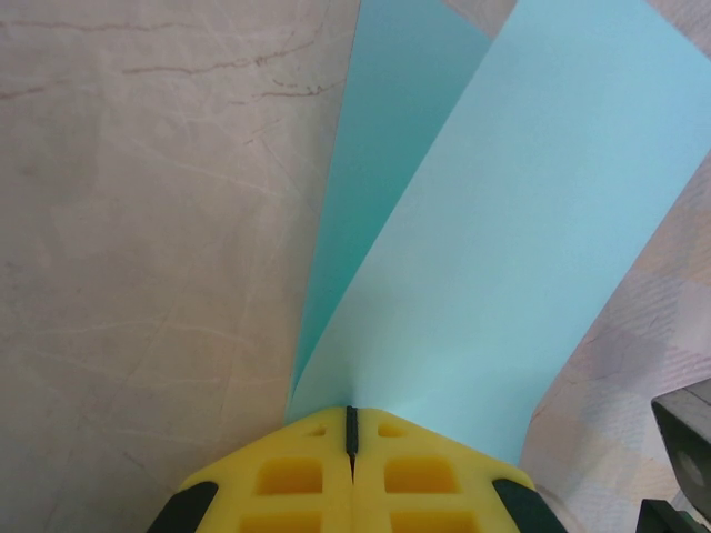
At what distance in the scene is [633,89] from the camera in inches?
5.52

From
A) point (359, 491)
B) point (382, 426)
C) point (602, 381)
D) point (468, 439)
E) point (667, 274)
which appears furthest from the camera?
point (667, 274)

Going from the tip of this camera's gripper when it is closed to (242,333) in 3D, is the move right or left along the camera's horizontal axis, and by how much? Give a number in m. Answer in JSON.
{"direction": "left", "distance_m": 0.019}

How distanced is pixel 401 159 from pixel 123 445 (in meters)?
0.069

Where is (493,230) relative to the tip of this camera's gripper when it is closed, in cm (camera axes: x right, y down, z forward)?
(3.6, -4.5, 1.8)

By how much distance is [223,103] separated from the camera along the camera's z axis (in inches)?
2.46

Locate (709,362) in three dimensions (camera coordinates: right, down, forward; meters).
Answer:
(0.306, 0.080, 0.367)

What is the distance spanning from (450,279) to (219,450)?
62 millimetres

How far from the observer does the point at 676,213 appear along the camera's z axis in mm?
210

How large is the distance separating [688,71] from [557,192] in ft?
0.312

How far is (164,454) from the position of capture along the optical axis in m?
0.070

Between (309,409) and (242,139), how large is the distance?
5.3 cm

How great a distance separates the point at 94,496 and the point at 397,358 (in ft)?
0.202

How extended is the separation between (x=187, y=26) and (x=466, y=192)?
6.6 centimetres

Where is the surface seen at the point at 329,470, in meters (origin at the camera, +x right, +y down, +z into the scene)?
(-0.003, 0.031, 0.066)

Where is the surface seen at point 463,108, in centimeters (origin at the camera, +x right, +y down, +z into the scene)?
(2.5, -3.5, 9.4)

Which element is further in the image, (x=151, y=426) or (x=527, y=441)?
(x=527, y=441)

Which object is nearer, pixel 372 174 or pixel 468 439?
pixel 372 174

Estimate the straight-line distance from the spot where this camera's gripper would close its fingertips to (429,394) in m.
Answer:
0.027

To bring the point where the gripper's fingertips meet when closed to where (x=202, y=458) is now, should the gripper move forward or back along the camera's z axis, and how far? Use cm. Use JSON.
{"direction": "back", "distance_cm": 1.8}

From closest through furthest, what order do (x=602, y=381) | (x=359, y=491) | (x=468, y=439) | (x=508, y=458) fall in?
(x=359, y=491) < (x=468, y=439) < (x=508, y=458) < (x=602, y=381)

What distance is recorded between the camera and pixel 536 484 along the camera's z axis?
17.8 centimetres

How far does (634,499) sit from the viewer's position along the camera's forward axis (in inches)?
12.21

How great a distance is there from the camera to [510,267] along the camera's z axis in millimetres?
120

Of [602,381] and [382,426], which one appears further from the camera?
[602,381]

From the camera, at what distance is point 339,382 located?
0.090 m

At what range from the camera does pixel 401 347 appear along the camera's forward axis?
0.099 meters
